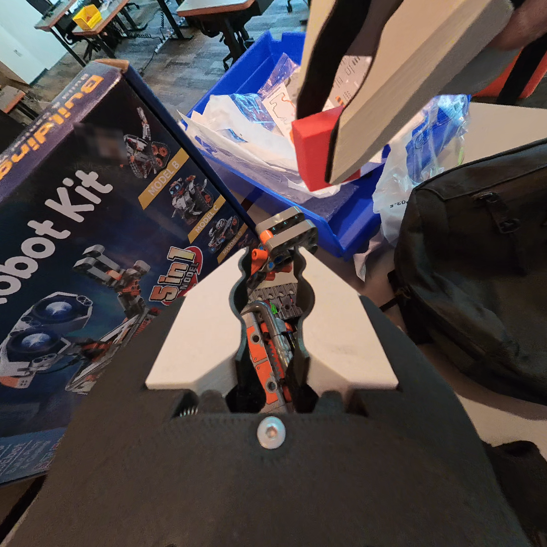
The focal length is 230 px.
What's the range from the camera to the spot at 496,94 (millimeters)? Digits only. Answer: 1332
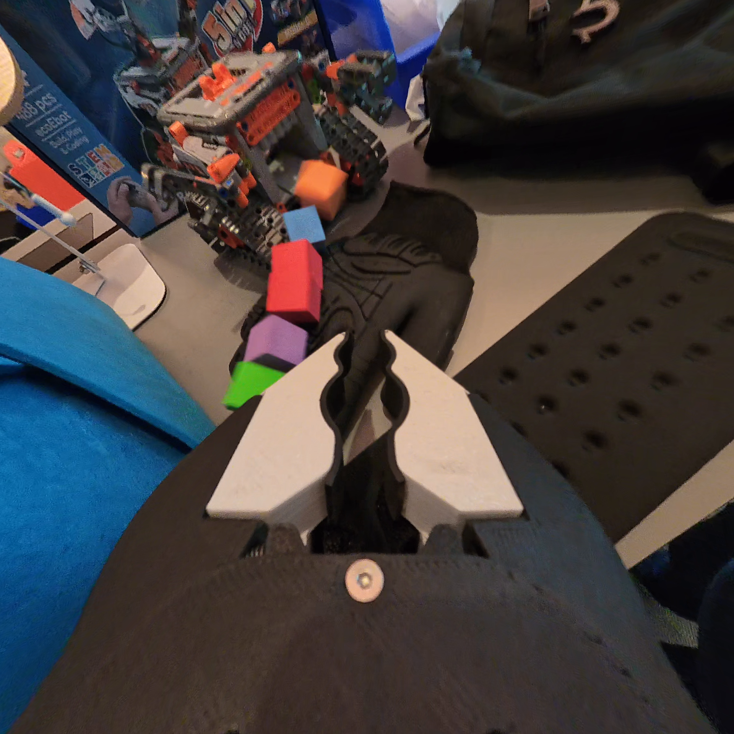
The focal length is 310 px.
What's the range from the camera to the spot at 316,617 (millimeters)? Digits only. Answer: 45
